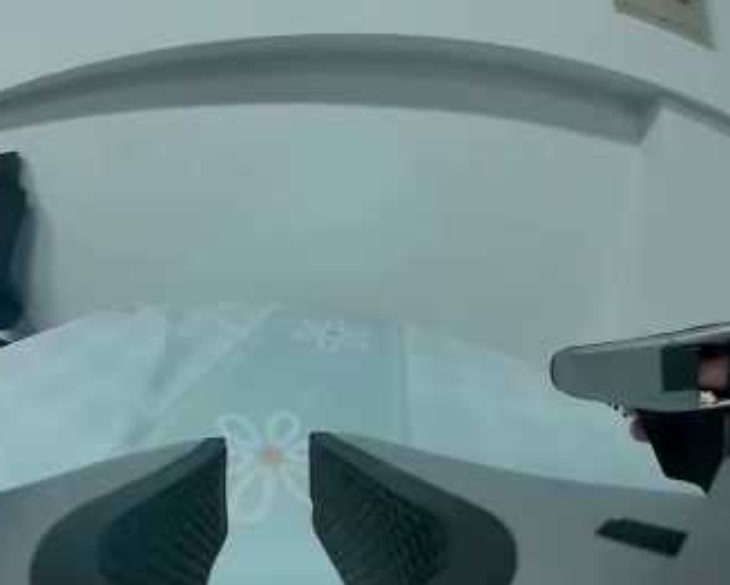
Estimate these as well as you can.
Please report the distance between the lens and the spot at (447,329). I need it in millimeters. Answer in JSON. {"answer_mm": 1154}
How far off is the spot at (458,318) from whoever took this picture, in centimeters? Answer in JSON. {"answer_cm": 114.3}
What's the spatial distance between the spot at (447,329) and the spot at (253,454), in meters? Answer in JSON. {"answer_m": 0.925}
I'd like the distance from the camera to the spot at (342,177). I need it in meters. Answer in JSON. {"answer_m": 1.045}
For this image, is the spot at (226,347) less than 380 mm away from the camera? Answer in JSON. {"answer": false}
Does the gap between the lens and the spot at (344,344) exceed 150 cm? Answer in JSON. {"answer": false}
